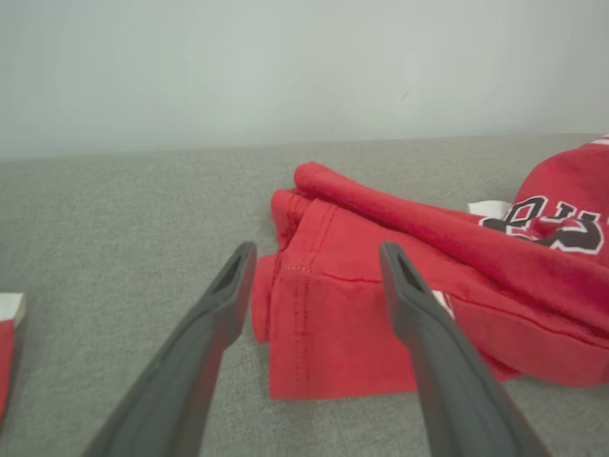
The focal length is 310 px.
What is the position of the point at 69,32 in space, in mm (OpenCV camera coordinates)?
(-247, -205, 313)

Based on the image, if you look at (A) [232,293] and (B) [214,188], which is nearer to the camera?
(A) [232,293]

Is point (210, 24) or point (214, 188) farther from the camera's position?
point (210, 24)

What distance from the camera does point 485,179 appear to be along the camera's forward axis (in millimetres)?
305

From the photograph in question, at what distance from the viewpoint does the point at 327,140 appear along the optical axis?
1.641 ft

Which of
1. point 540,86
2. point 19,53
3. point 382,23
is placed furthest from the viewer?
point 540,86

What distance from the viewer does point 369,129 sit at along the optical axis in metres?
0.51

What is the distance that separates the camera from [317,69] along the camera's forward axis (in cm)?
41.4

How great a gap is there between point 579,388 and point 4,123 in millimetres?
586

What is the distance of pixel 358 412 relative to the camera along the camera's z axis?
14.9 centimetres

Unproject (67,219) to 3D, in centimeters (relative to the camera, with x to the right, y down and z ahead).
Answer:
(-16.4, -0.6, 21.5)

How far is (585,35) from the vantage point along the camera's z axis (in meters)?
0.49

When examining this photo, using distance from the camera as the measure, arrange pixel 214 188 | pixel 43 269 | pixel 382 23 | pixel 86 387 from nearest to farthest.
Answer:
pixel 86 387, pixel 43 269, pixel 214 188, pixel 382 23

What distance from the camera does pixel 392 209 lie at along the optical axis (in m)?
0.19

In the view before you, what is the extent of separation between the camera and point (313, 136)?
0.49 meters

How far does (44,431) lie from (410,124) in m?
0.56

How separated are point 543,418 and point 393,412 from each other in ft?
0.27

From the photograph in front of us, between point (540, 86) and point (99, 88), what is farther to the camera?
point (540, 86)

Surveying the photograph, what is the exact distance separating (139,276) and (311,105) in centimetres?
35.2

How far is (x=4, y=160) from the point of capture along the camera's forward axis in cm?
38.5

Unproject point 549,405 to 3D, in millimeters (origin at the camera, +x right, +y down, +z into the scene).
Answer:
(132, 96, 160)

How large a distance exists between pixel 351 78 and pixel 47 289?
1.378ft

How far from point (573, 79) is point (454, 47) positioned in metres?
0.32
